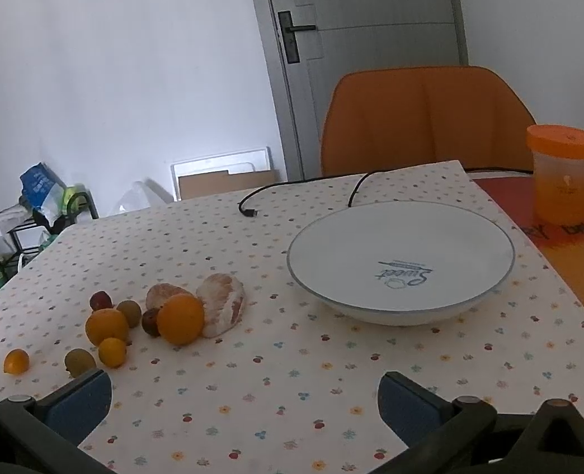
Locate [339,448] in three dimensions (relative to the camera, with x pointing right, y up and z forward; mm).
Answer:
(31, -122, 221)

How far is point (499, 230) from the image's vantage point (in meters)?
0.352

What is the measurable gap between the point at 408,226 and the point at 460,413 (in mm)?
357

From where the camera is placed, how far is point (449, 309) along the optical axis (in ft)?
0.885

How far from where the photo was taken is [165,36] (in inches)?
62.60

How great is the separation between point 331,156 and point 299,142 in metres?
1.040

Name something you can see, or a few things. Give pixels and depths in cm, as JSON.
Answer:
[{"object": "wide white bowl", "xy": [443, 309], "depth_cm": 26.8}, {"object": "orange-lidded jar", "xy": [561, 173], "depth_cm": 40.2}]

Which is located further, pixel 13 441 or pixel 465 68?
pixel 465 68

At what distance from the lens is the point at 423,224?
1.378ft

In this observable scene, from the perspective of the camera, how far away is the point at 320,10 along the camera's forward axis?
1.536 m

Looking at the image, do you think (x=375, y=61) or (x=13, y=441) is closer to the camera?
(x=13, y=441)

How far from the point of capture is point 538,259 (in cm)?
35.8

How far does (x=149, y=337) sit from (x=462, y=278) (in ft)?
0.924

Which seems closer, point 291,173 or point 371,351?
point 371,351

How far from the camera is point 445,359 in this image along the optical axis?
0.904 ft

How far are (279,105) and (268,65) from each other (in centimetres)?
17.9

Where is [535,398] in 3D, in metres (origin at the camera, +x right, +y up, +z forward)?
(0.162, -0.099, 0.224)

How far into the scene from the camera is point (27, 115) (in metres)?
1.708
